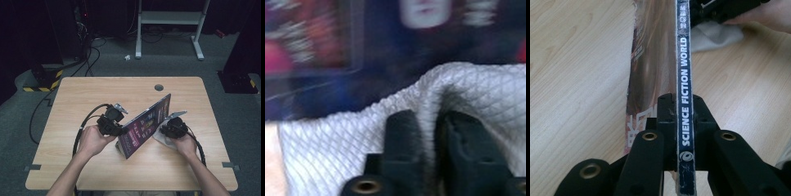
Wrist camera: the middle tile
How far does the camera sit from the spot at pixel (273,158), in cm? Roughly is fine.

It's 12 cm away.

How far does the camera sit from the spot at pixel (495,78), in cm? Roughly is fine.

It's 9 cm away.

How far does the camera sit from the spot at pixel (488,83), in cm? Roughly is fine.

It's 9 cm away.

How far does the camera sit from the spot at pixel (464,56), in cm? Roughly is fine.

It's 9 cm away.

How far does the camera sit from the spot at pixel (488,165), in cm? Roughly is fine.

It's 7 cm away.

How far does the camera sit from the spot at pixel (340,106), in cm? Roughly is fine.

It's 11 cm away.

